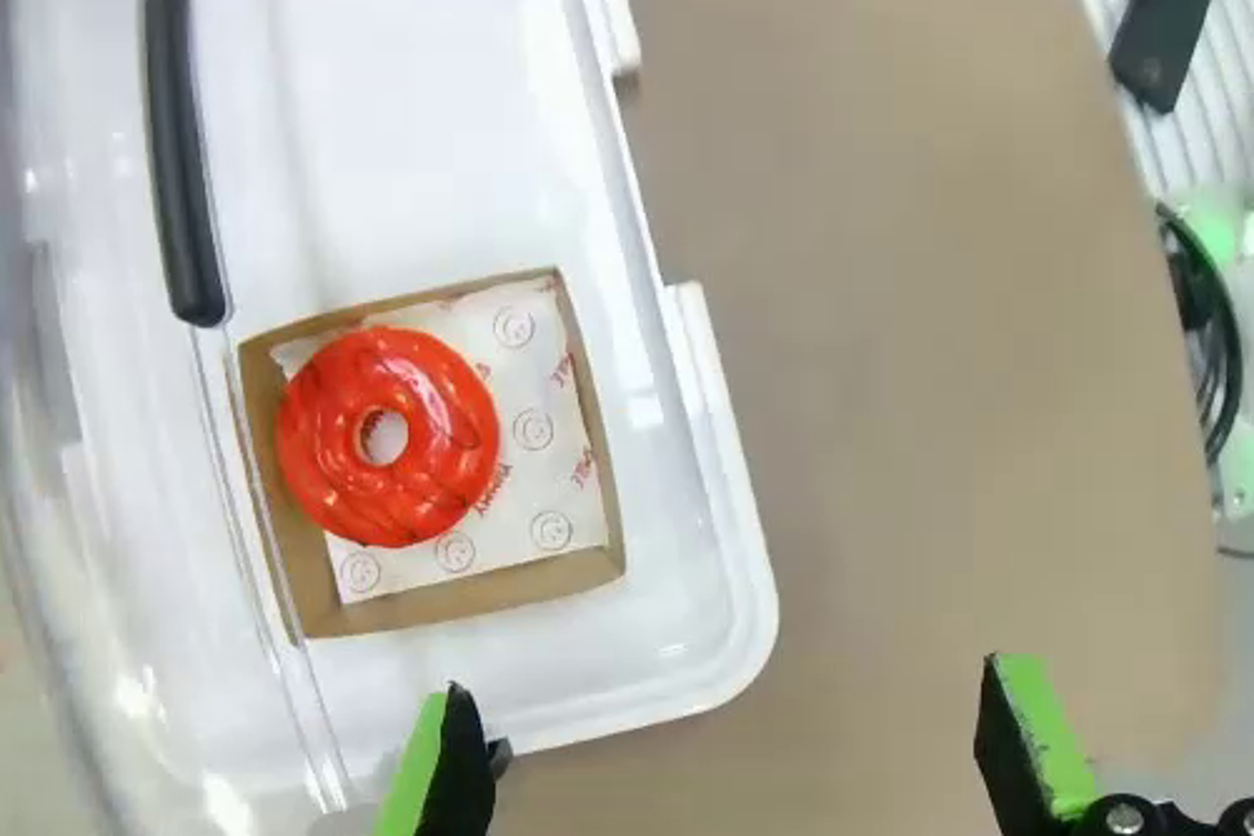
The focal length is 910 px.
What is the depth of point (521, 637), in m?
0.390
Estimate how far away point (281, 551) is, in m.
0.356
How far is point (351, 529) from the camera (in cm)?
35.7
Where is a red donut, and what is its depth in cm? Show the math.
Pixel: (379, 369)
Edge pixels: (309, 361), (463, 515)
Size in pixels = sqrt((463 - 309)^2 + (515 - 361)^2) = 218 px
Physical size ≈ 9.0 cm
Distance = focal length * physical size / size in pixels = 910 * 9.0 / 218 = 37.6 cm
